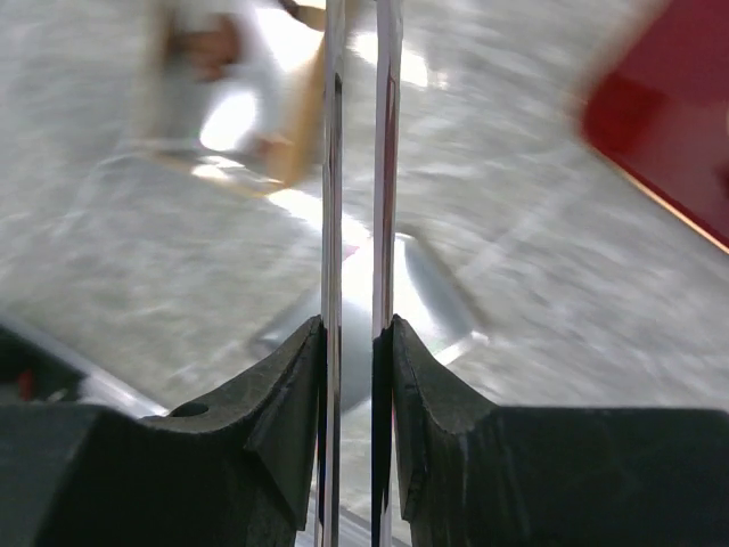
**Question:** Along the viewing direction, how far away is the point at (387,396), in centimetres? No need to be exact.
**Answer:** 13

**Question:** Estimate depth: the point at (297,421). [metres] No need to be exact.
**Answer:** 0.10

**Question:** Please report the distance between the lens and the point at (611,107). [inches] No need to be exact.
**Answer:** 12

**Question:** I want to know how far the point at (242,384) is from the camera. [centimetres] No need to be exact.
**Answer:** 9

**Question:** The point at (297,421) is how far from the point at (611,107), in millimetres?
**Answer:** 305

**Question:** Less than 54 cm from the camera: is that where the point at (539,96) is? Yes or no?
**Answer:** yes

